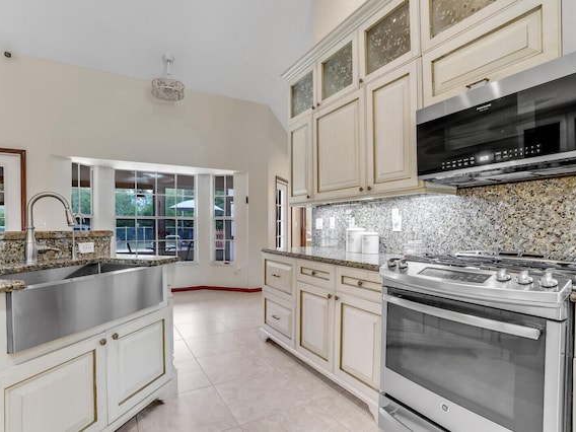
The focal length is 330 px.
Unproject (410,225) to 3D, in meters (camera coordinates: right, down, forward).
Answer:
(0.91, 0.07, 2.43)

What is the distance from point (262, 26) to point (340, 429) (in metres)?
4.49

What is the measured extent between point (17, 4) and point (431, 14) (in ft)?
13.9

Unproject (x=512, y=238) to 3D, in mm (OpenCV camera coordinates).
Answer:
(1266, 129, 1836)

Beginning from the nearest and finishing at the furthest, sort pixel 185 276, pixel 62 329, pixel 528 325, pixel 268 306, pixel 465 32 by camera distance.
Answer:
pixel 528 325, pixel 62 329, pixel 465 32, pixel 268 306, pixel 185 276

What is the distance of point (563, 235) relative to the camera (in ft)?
5.38

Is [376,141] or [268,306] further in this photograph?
[268,306]

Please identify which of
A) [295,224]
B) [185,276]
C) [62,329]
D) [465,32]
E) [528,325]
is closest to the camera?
[528,325]

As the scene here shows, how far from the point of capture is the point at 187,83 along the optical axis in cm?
487

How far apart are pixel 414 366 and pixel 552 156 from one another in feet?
3.70

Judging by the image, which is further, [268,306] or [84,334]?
[268,306]

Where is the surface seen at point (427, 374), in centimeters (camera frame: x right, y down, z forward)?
(66, 75, 154)

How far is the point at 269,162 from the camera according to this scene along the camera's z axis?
5.51 m

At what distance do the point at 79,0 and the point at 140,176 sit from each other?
236cm

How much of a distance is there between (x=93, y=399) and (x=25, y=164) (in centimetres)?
346

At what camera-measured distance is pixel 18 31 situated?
3.72 metres

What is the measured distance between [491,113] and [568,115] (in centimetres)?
31

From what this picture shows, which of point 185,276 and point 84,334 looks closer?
point 84,334

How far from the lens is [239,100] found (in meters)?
5.37

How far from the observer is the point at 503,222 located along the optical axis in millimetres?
1882

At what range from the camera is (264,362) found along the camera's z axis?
107 inches

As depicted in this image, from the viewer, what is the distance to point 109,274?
5.46ft

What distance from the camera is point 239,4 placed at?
13.2ft
